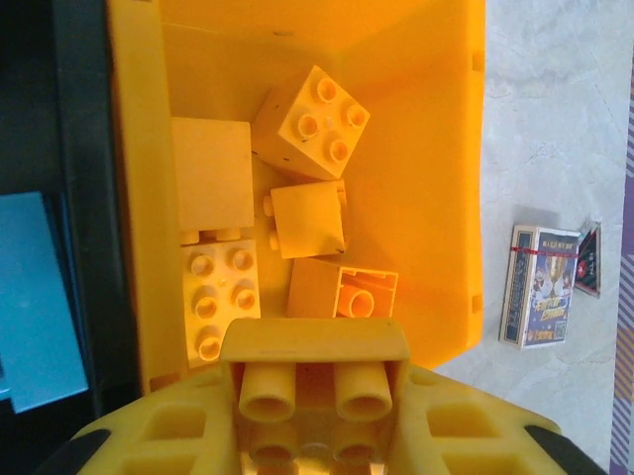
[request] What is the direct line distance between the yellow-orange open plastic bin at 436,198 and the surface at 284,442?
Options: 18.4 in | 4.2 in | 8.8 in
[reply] 4.2 in
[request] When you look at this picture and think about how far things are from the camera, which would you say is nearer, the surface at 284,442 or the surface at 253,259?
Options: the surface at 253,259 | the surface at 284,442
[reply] the surface at 284,442
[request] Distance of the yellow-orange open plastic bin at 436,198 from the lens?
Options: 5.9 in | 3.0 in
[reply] 5.9 in
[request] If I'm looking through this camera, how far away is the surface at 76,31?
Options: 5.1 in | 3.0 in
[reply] 3.0 in
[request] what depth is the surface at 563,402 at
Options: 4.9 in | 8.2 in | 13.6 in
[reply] 13.6 in
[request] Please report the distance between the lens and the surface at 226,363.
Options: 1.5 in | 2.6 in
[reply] 2.6 in
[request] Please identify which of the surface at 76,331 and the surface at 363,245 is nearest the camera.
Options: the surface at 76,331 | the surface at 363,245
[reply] the surface at 76,331
